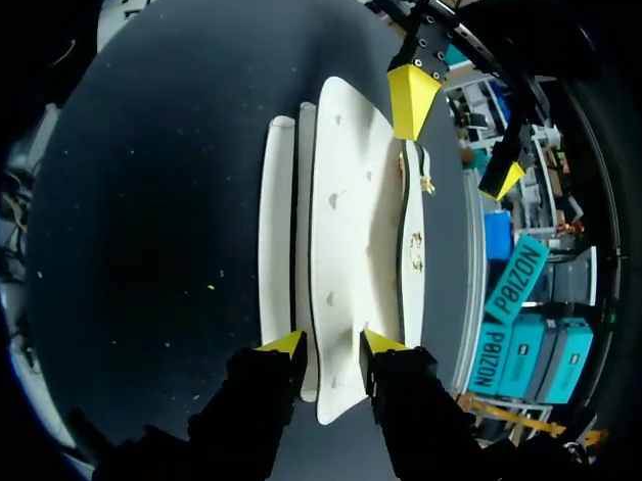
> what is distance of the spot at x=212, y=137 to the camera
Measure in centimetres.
Approx. 11.3 centimetres.
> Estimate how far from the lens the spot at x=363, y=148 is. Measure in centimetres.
Approx. 13.3 centimetres.
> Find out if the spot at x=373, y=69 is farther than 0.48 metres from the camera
Nope.
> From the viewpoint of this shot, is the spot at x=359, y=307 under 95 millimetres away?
Nope.
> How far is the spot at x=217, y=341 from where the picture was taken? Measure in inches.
Approx. 4.3 inches.
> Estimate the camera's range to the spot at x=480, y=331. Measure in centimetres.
Approx. 66.2 centimetres.
